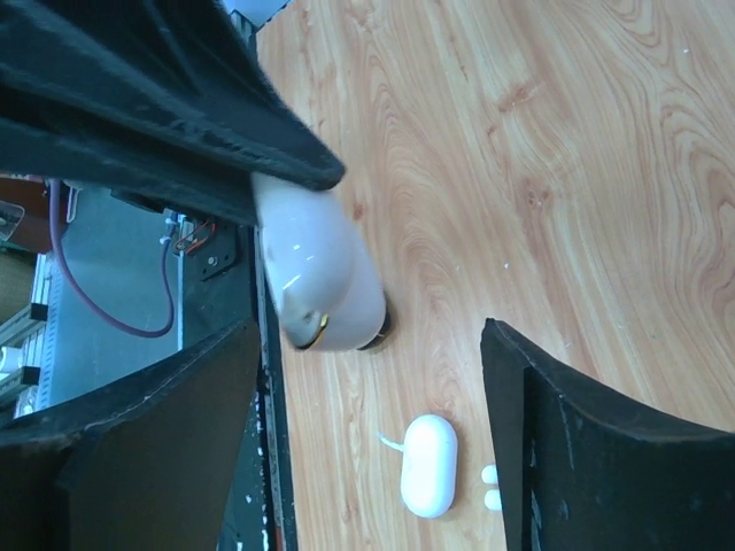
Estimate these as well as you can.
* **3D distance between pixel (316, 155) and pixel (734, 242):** 27 cm.
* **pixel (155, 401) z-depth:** 9 cm.
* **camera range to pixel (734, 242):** 28 cm.
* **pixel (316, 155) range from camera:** 13 cm.
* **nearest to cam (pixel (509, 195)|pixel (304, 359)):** Pixel (509, 195).
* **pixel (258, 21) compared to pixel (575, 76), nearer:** Pixel (575, 76).
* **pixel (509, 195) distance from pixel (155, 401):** 33 cm.
